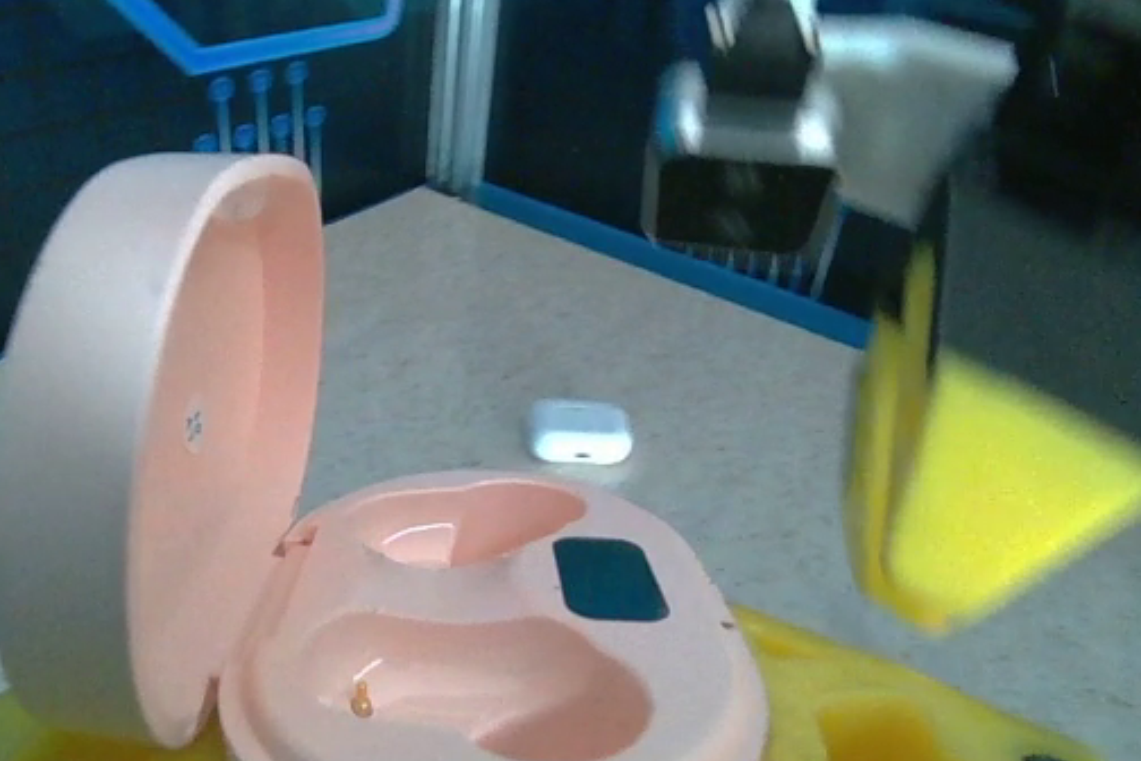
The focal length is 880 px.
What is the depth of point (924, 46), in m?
0.181
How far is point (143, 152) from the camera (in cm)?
60.5
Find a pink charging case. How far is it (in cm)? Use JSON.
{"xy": [462, 671], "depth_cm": 6.4}
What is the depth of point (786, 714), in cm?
6.3
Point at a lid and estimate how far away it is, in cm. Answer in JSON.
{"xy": [134, 519], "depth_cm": 4.8}
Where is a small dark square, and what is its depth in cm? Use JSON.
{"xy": [607, 580], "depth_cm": 7.2}
